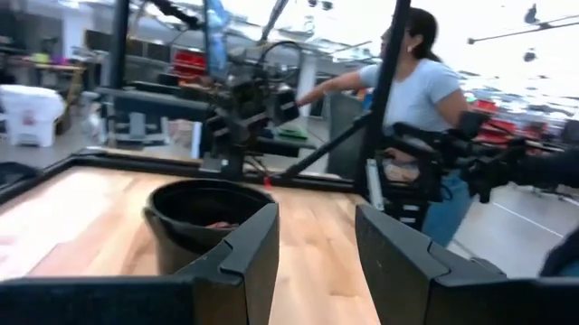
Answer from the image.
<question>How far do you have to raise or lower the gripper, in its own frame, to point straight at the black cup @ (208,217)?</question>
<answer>down 0.152 m</answer>
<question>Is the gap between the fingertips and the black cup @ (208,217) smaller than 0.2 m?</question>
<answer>no</answer>
